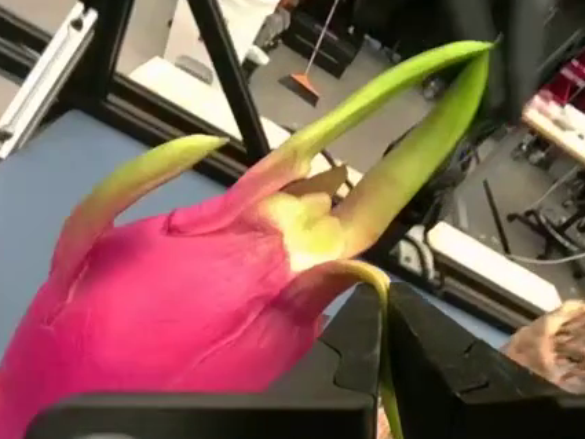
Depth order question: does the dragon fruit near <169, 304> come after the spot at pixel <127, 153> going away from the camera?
No
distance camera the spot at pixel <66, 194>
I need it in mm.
396 mm
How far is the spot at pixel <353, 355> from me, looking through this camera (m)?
0.067 m
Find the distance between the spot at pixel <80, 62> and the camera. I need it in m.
0.438 m
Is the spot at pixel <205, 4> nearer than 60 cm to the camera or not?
Yes
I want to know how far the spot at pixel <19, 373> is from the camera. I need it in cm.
11.7 cm
